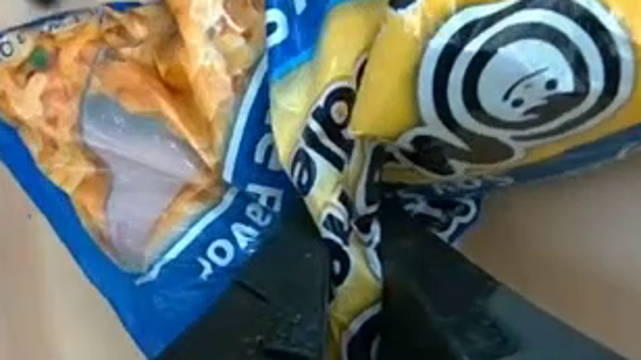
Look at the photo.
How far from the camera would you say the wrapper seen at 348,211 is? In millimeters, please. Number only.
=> 89
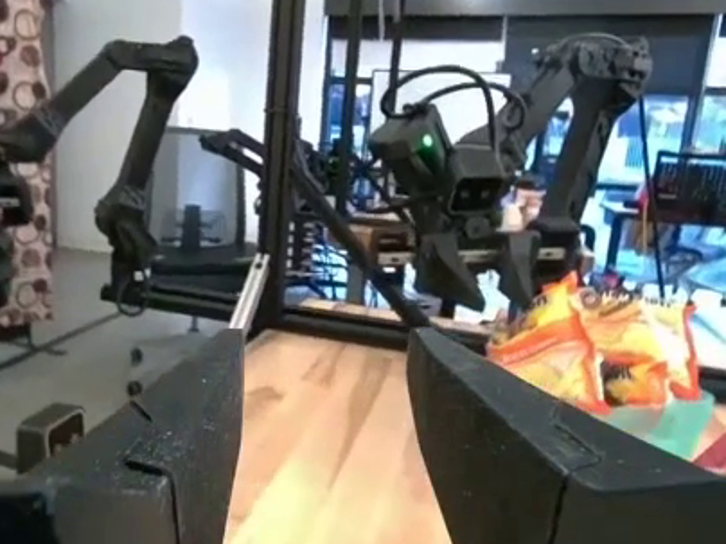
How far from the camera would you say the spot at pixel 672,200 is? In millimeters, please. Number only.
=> 3695
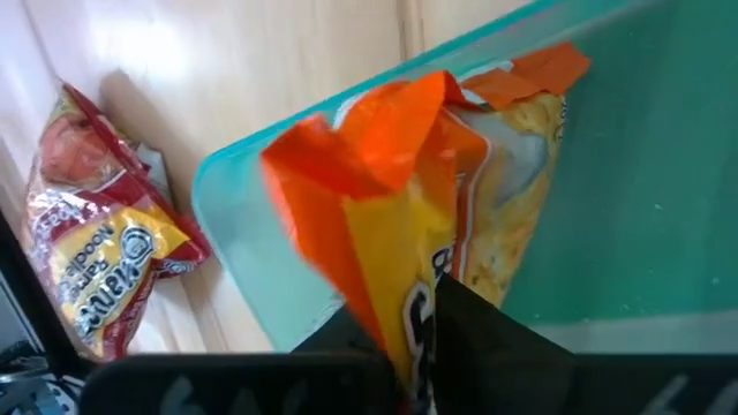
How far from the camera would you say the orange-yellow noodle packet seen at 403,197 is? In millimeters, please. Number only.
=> 67
